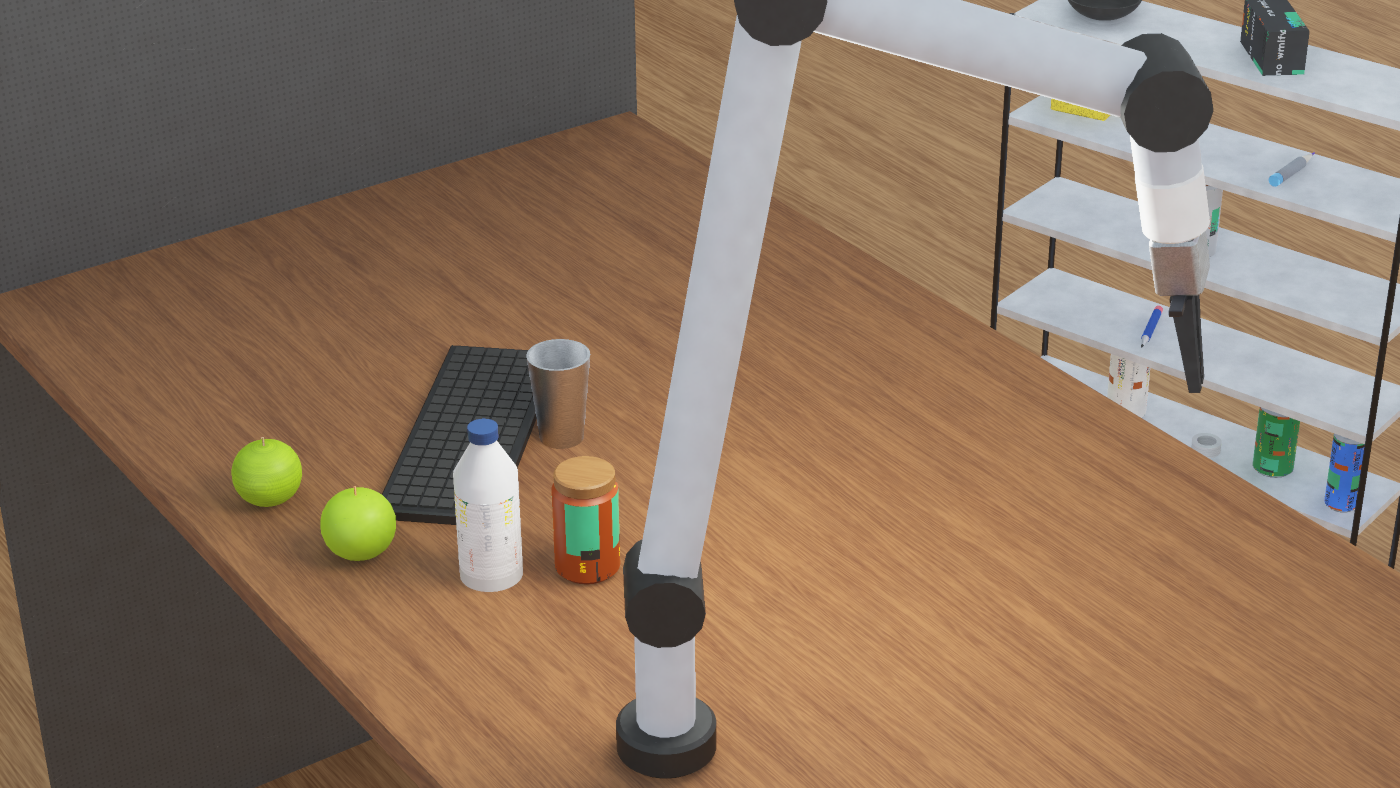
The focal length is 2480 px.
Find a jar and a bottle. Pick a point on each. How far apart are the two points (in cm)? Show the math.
Jar: pixel (585, 520), depth ~ 248.3 cm
Bottle: pixel (487, 512), depth ~ 247.0 cm
Gap across the image ~ 9.7 cm
Depth gap = 248.3 - 247.0 = 1.3 cm
Total distance = sqrt(gap across the image**2 + depth gap**2) = sqrt(9.7**2 + 1.3**2) = 9.8 cm
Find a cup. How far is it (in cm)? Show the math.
Position in the image: (559, 390)
Edge pixels: (558, 339), (558, 448)
Size in the image = 448 - 339 = 109 px
Physical size ~ 12.1 cm
Distance from the camera = focal length * physical size / size in the image = 2480 * 12.1 / 109 = 275.3 cm
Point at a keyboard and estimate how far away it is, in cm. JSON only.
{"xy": [446, 420], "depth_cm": 277.7}
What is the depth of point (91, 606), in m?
3.356
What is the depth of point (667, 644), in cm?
219.2
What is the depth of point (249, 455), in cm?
262.6
